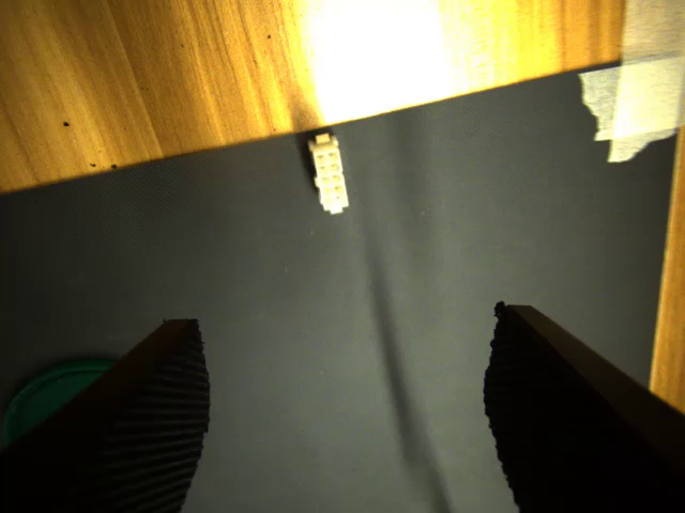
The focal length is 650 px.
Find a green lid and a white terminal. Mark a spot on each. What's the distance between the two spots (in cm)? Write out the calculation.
Green lid: at (56, 385), depth ≈ 29.1 cm
White terminal: at (329, 181), depth ≈ 26.2 cm
Gap in the image plane ≈ 15.0 cm
Depth gap = 29.1 - 26.2 = 2.9 cm
Straight-line distance = sqrt(gap in the image plane^2 + depth gap^2) = sqrt(15.0^2 + 2.9^2) = 15.3 cm
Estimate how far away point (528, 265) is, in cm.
30.4
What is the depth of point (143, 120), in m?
0.256
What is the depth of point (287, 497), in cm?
34.1
